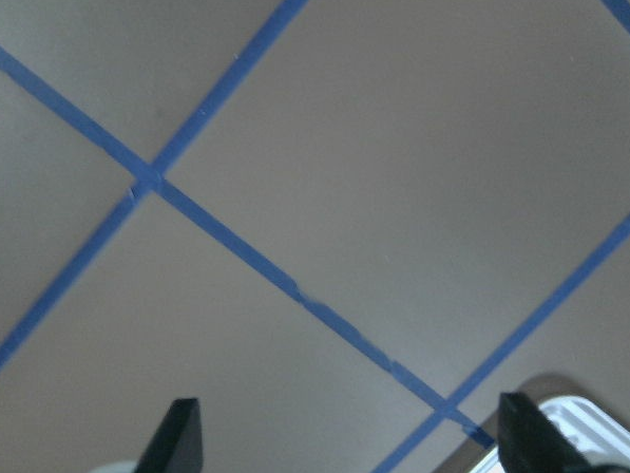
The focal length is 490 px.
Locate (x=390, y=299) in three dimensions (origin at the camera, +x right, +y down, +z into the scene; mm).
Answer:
(47, 39, 303)

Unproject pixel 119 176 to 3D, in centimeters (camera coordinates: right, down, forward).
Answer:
(-10.9, -3.3, 27.3)

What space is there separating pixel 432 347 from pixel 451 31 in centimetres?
18.8

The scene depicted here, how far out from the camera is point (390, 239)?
0.293m

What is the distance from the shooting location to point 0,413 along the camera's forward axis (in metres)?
0.306

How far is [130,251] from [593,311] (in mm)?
289

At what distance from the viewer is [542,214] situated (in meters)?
0.296

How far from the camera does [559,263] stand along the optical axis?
30.5 centimetres

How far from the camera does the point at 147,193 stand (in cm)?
27.7

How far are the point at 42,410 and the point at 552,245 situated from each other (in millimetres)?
333

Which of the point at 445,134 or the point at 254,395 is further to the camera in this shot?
the point at 254,395

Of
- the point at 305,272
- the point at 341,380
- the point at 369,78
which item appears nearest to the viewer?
the point at 369,78

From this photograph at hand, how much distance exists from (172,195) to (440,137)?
15.6 cm

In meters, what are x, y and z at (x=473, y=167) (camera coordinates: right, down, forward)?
(0.092, -0.040, 0.285)

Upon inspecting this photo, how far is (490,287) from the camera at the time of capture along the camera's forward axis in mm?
306

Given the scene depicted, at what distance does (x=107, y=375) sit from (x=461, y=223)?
9.29 inches

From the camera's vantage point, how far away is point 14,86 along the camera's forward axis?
0.257m

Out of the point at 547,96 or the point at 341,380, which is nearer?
the point at 547,96

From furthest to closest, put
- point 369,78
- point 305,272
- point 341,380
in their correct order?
point 341,380 > point 305,272 > point 369,78

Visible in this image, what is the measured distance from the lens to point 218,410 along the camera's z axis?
1.034ft

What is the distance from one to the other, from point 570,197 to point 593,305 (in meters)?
0.074

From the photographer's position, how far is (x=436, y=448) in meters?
0.333

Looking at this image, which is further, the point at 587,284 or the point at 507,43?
the point at 587,284
